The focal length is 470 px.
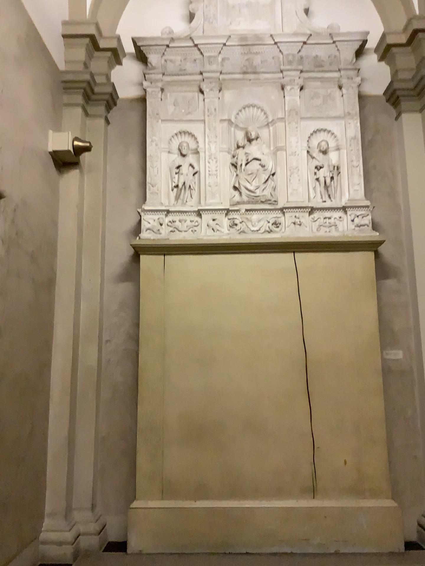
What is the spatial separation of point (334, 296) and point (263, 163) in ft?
4.70

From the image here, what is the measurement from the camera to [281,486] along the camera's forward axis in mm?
3959

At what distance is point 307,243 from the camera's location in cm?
432

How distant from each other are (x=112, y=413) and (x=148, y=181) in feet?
7.21

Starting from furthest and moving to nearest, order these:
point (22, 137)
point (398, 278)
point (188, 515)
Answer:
point (398, 278) > point (188, 515) > point (22, 137)

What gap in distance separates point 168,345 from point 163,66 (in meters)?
2.78

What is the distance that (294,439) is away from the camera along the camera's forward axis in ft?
13.2

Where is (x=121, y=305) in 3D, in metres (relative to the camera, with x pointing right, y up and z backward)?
(-0.86, -0.27, -4.54)

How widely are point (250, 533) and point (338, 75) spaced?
4312 millimetres

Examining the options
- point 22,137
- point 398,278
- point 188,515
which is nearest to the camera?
point 22,137

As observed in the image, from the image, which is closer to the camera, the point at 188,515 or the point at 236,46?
the point at 188,515

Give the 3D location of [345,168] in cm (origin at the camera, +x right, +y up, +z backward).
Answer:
(127, 104, -449)

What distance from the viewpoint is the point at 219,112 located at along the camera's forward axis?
15.3 ft

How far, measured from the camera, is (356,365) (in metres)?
4.12

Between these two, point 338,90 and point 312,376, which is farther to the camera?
point 338,90

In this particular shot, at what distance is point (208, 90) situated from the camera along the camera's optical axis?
15.5 feet

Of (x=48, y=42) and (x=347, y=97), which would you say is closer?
(x=48, y=42)

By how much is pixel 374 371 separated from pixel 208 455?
163 cm

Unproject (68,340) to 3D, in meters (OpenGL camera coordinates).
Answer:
(-1.27, -0.57, -4.20)

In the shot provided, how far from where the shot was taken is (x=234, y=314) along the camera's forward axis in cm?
424

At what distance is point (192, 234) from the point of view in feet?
14.4

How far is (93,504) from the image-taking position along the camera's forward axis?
13.5 ft

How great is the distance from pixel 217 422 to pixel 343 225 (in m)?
2.11
